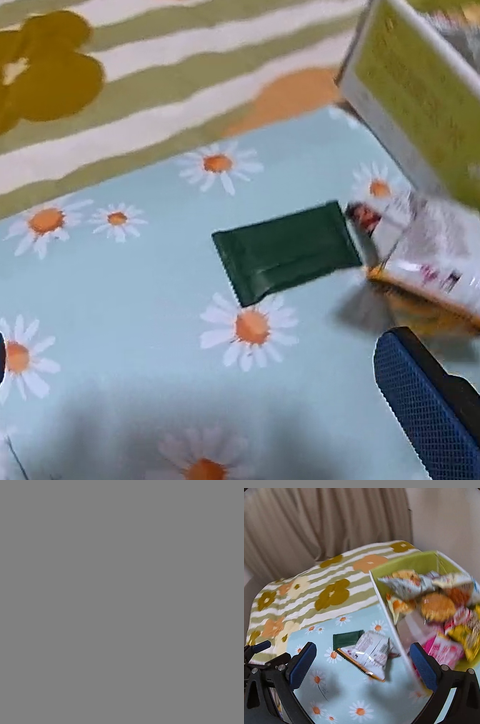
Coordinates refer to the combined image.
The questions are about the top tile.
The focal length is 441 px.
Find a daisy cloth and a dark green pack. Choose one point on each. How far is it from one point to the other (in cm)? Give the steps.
Daisy cloth: at (121, 409), depth: about 22.1 cm
Dark green pack: at (281, 258), depth: about 27.4 cm
Difference across the image: about 12.4 cm
Depth difference = 27.4 - 22.1 = 5.3 cm
Distance = sqrt(difference across the image^2 + depth difference^2) = sqrt(12.4^2 + 5.3^2) = 13.5 cm
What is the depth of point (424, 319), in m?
0.22
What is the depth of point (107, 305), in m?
0.25
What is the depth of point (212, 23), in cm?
67.3
